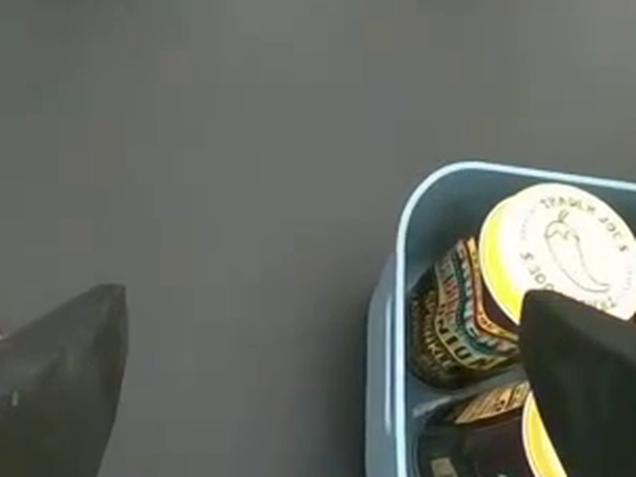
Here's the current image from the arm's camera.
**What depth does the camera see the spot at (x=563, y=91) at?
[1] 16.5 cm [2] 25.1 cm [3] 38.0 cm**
[3] 38.0 cm

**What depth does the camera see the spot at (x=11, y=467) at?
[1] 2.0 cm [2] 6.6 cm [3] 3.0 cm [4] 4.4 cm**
[2] 6.6 cm

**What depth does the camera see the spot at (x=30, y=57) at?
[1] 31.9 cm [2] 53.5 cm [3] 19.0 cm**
[1] 31.9 cm

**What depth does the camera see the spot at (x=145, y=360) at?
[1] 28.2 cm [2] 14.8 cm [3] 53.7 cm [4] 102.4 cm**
[1] 28.2 cm

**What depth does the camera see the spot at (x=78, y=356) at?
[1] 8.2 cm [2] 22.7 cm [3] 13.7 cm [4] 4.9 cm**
[1] 8.2 cm

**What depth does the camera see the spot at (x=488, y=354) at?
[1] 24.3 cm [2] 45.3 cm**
[1] 24.3 cm

